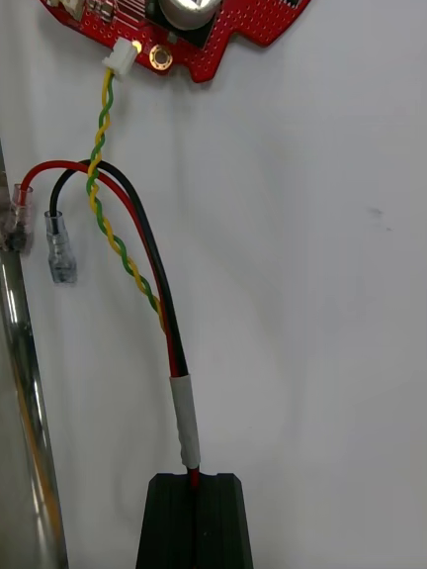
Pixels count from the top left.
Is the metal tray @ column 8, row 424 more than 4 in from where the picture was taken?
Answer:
Yep
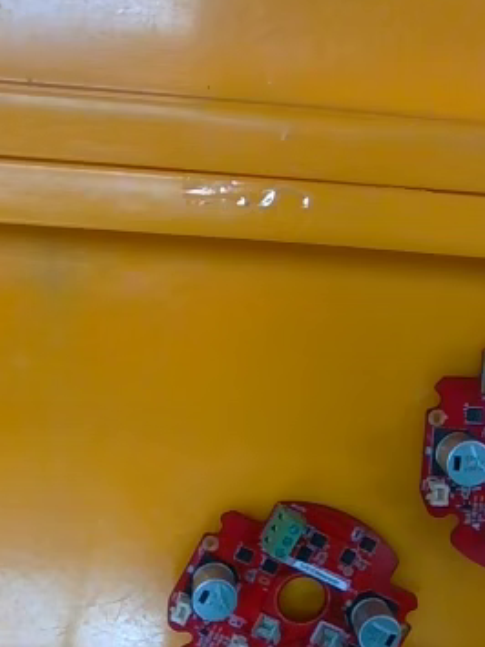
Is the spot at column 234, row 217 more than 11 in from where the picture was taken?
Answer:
Nope
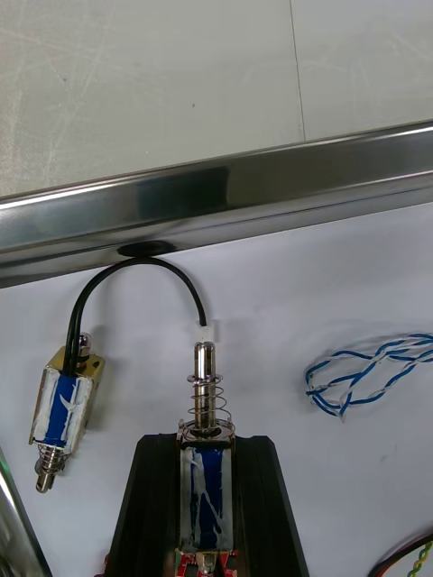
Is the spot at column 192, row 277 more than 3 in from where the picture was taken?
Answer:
Yep
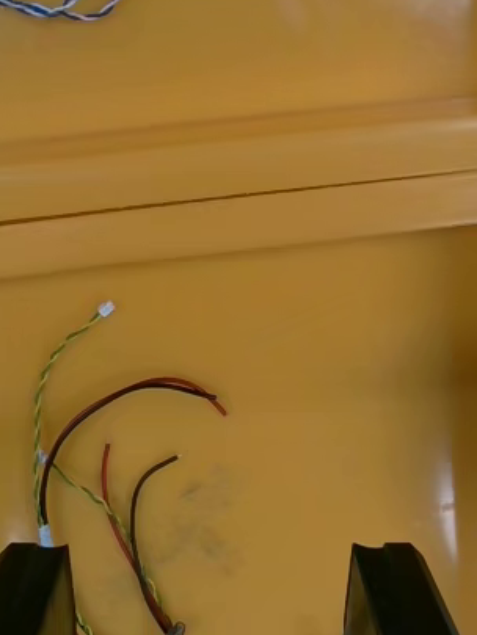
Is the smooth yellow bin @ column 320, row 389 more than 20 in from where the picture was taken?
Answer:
Nope
